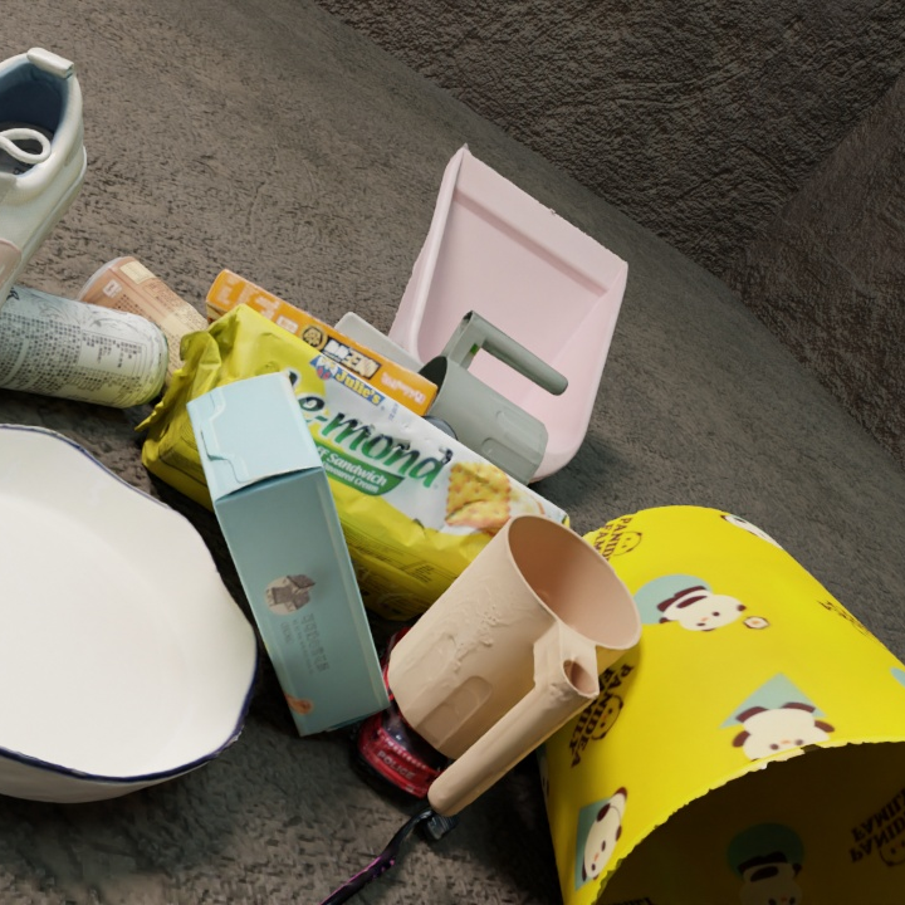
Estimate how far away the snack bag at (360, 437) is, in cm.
65.6
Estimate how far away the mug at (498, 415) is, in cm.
90.8
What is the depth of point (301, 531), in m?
0.53
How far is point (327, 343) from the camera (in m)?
0.73
